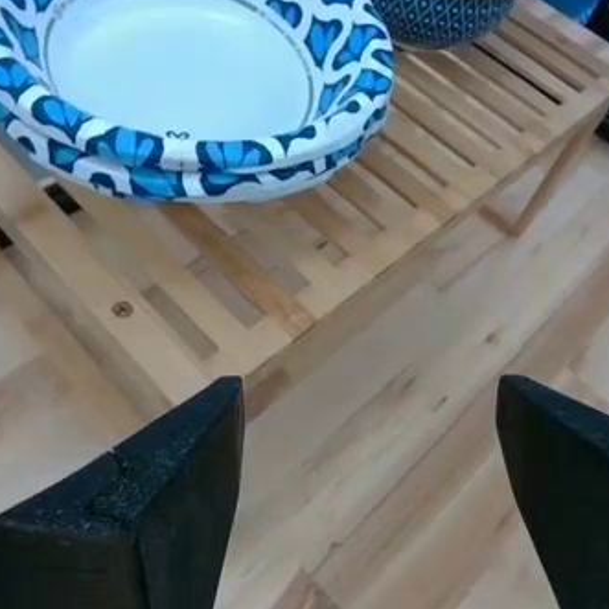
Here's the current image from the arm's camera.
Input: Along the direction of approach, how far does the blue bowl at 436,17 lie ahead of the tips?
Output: 29.9 centimetres
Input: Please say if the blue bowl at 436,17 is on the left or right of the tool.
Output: Right
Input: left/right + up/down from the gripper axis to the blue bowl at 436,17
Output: 6.1 centimetres right / 9.4 centimetres up
